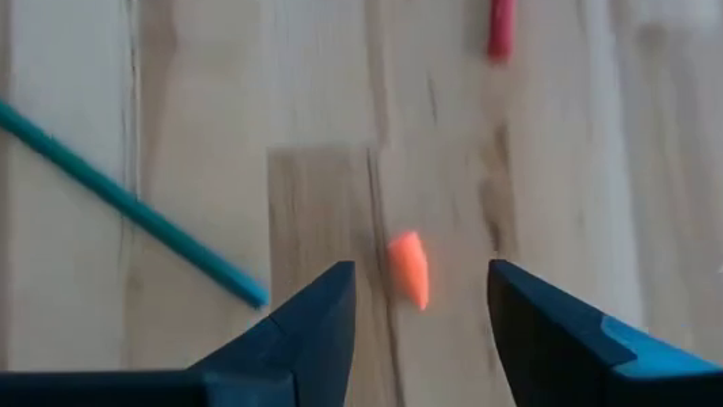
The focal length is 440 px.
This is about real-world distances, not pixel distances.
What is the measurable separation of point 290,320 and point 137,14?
0.14 meters

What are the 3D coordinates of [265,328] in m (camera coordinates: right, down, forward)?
(-0.015, 0.020, 0.071)

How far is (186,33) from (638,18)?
0.17m

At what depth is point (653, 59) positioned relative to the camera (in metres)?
0.16

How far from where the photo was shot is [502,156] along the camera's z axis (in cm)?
15.6

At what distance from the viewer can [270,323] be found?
0.07 m

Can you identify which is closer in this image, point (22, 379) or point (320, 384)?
point (22, 379)

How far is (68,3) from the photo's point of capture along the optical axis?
0.530 feet

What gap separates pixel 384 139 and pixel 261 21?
62mm

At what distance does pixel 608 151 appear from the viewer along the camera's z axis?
15.7 cm

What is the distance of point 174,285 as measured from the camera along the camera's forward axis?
15.3cm

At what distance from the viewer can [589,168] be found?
6.14 inches

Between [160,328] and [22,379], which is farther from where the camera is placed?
[160,328]

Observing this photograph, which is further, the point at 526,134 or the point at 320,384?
the point at 526,134

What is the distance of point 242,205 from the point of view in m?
0.15

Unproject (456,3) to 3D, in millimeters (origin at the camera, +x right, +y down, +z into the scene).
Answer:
(35, -74, 161)

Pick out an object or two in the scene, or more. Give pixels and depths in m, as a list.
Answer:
- small orange stub [408,269]: 0.153 m
- teal pencil [107,190]: 0.155 m
